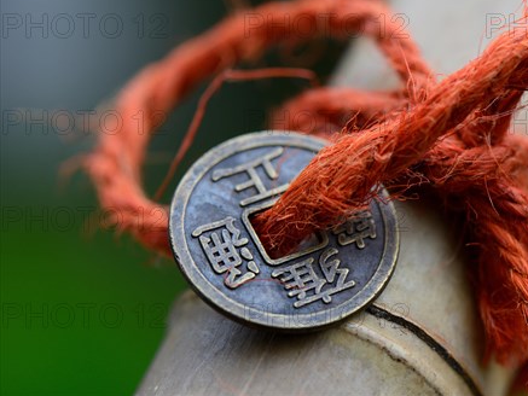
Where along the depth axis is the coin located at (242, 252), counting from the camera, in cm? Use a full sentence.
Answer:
In this image, the depth of the coin located at (242, 252) is roughly 14.3 cm.
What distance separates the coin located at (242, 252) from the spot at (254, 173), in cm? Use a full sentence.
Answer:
The spot at (254, 173) lies at a distance from the coin located at (242, 252) of about 1.0 cm.
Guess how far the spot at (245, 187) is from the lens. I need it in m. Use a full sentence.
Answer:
The spot at (245, 187) appears at a camera distance of 0.147 m.
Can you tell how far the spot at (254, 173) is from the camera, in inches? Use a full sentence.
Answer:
The spot at (254, 173) appears at a camera distance of 5.8 in.
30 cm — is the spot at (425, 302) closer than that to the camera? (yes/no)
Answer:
yes
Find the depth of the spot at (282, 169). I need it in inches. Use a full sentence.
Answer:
The spot at (282, 169) sits 5.9 in from the camera.
